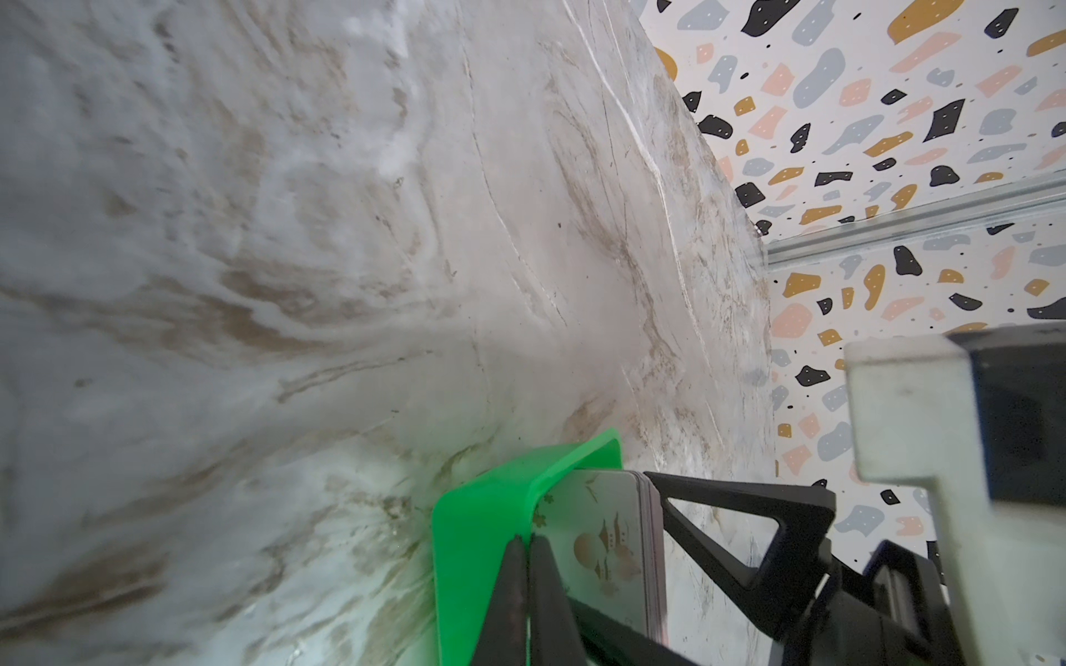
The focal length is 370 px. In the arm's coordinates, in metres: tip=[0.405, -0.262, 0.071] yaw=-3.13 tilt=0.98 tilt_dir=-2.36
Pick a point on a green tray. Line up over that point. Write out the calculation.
Green tray: at (486, 511)
Going straight down, the gripper lands at: (476, 549)
Error right in the image ≈ -0.002 m
Error up in the image ≈ 0.011 m
Image right, in the arm's axes = (cos(yaw), sin(yaw)) = (cos(-3.13), sin(-3.13)) = (-1.000, -0.012)
Image up, in the arm's axes = (-sin(yaw), cos(yaw)) = (0.012, -1.000)
Move = error right × image right + error up × image up = -0.002 × (-1.000, -0.012) + 0.011 × (0.012, -1.000) = (0.002, -0.011) m
Target = tip + move = (0.405, -0.262) + (0.002, -0.011) = (0.407, -0.273) m
Length of the move = √(0.002² + (-0.011)²) = 0.011 m
Lined up to begin with (within 0.02 m)? 0.011 < 0.02, so yes
